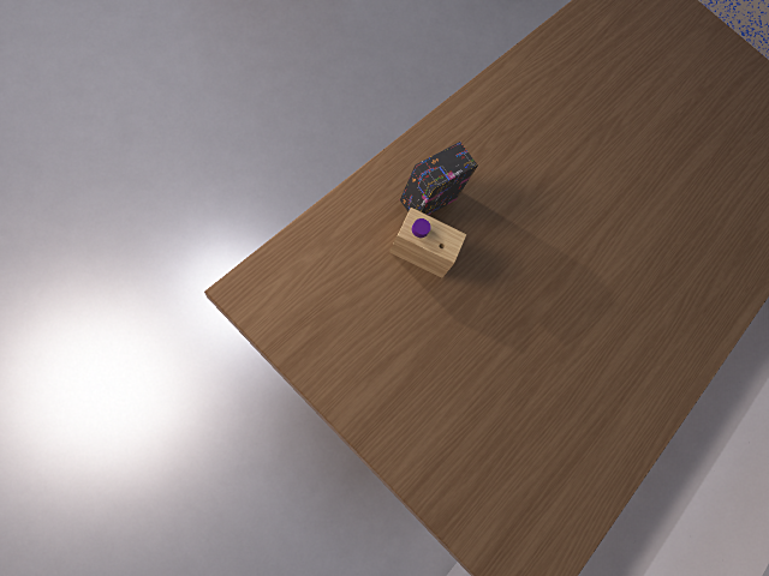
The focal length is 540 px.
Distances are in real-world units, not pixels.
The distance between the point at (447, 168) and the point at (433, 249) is 10.7 cm.
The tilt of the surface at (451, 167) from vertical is 90 deg.
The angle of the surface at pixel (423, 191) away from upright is 0 deg.
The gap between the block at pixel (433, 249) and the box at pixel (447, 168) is 1.4 cm.
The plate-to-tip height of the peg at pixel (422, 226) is 1.1 cm.
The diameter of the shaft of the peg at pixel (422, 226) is 2.3 cm.
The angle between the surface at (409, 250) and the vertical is 0 deg.
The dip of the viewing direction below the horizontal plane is 69 deg.
